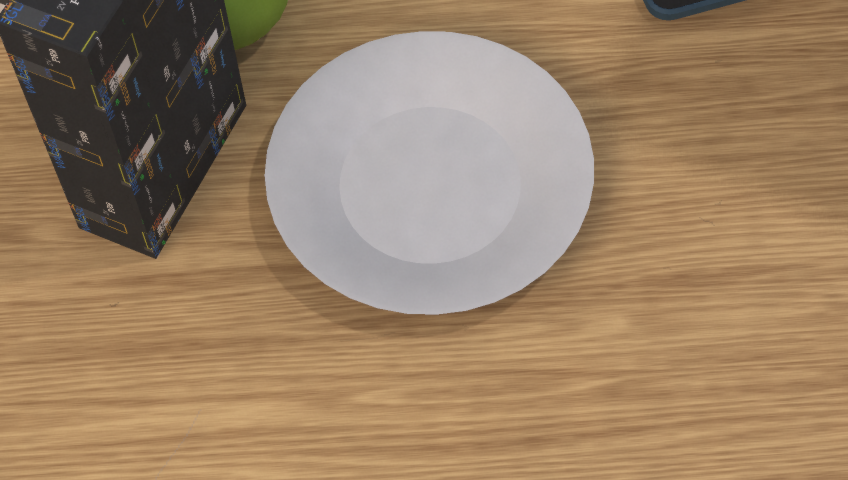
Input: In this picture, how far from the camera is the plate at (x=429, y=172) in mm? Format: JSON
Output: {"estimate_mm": 822}
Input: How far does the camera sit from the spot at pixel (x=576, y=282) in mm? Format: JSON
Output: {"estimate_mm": 797}
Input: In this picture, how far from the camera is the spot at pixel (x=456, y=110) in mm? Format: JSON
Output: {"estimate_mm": 837}
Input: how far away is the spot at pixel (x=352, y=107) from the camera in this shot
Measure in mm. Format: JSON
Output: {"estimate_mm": 833}
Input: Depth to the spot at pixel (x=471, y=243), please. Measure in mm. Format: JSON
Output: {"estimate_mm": 803}
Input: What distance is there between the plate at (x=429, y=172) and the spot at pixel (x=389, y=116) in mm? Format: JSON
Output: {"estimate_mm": 36}
